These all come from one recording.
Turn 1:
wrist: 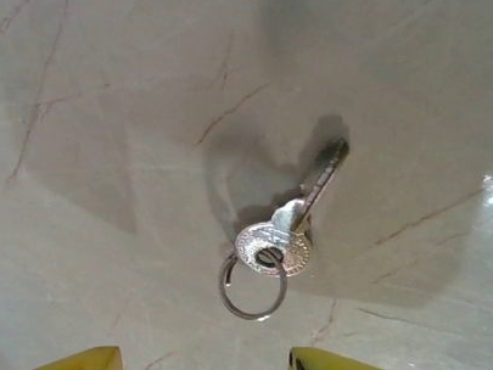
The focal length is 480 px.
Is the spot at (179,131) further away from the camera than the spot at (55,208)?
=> no
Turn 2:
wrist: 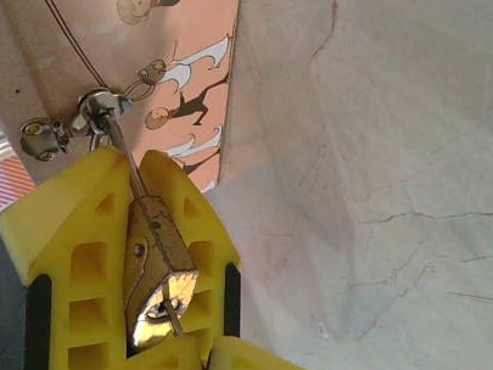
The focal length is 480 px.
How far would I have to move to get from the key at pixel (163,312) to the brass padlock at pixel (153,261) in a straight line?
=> That's roughly 1.4 cm.
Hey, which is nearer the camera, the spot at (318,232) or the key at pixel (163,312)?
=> It looks like the key at pixel (163,312) is nearer.
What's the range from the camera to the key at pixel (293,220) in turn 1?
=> Somewhere near 9.5 cm.
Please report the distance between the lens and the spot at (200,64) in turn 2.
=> Close to 17.0 cm.
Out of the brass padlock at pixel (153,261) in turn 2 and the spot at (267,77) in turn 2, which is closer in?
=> The brass padlock at pixel (153,261) in turn 2 is nearer the lens.
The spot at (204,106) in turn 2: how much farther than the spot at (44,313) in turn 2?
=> 9.3 cm behind.
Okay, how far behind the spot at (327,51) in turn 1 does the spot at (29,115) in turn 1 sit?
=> Just about 2.1 cm.
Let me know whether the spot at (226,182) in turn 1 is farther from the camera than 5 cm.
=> yes
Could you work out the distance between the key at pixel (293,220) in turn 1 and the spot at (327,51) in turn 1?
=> 3.4 cm
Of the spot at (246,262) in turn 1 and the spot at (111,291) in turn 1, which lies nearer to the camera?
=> The spot at (246,262) in turn 1 is closer.
